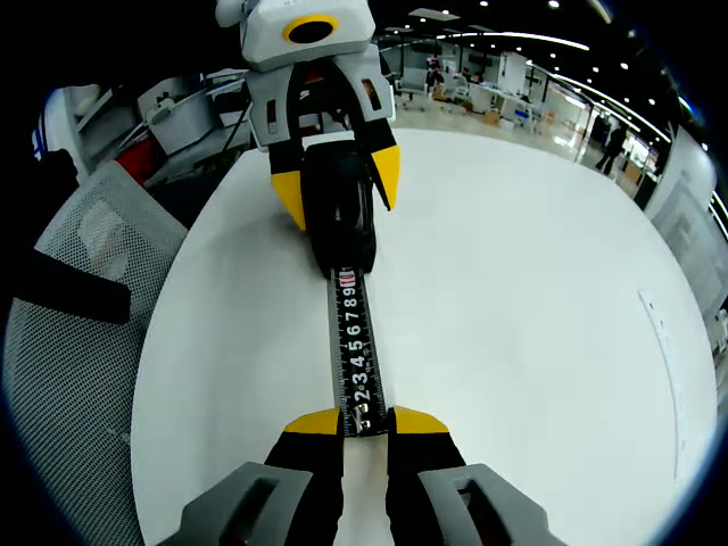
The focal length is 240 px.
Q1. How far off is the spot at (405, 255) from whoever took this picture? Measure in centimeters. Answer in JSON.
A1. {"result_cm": 19.6}

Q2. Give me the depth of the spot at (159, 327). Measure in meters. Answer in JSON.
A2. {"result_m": 0.160}

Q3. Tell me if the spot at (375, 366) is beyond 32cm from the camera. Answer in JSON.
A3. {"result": false}

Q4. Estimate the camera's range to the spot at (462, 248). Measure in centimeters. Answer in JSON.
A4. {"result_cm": 19.9}

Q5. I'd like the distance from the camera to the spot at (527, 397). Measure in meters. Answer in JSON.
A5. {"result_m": 0.124}

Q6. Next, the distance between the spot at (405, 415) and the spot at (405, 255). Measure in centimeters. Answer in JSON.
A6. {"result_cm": 13.4}

